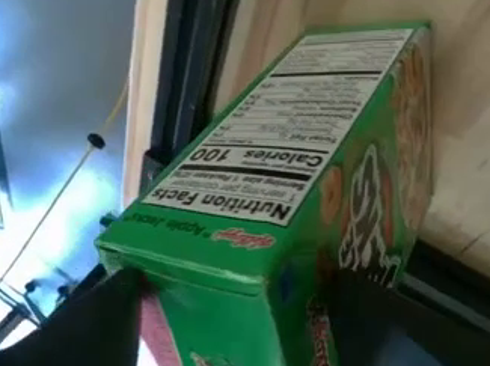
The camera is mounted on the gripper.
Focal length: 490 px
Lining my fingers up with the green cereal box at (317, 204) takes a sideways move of 0.5 in to the right.
